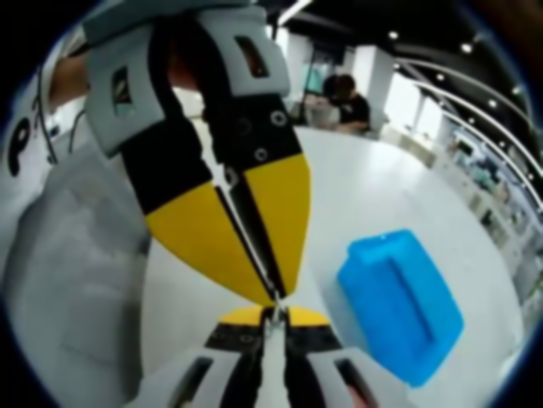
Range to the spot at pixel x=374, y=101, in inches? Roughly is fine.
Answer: 105 inches.
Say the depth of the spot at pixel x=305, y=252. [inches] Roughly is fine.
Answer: 9 inches.
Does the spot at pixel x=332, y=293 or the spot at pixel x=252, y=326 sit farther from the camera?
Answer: The spot at pixel x=332, y=293.
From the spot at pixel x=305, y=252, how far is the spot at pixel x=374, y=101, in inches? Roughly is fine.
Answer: 155 inches.
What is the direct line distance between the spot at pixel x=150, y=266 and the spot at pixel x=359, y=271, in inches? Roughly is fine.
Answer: 9 inches.
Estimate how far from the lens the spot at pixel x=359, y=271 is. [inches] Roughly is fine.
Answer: 6 inches.
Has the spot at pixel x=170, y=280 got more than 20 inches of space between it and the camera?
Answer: No.
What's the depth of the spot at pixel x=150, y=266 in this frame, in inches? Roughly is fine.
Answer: 7 inches.
